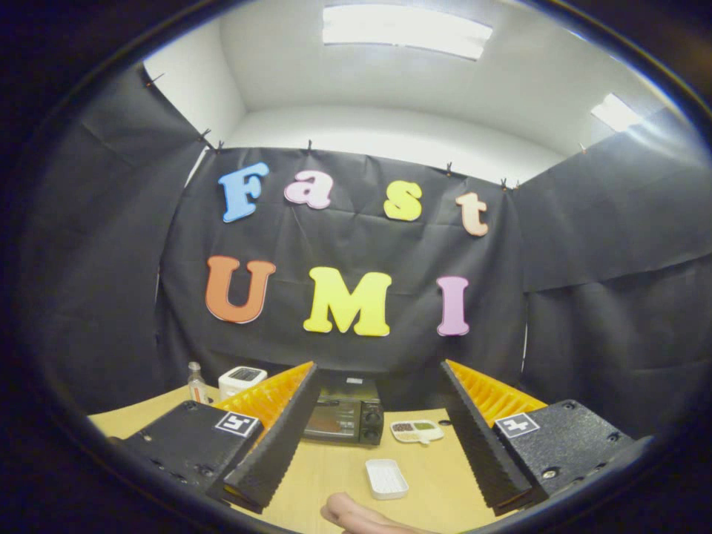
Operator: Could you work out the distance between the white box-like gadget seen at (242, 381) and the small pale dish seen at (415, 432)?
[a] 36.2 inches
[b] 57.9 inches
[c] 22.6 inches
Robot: c
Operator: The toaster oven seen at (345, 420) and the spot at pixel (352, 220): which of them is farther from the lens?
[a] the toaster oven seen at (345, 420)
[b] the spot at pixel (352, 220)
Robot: b
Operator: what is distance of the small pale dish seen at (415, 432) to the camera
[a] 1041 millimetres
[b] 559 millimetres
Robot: b
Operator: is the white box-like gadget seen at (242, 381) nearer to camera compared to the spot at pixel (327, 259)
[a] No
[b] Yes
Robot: b
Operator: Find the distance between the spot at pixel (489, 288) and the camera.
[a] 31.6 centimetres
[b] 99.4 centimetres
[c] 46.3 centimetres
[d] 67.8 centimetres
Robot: b
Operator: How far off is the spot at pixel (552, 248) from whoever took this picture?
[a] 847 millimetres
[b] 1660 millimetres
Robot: a
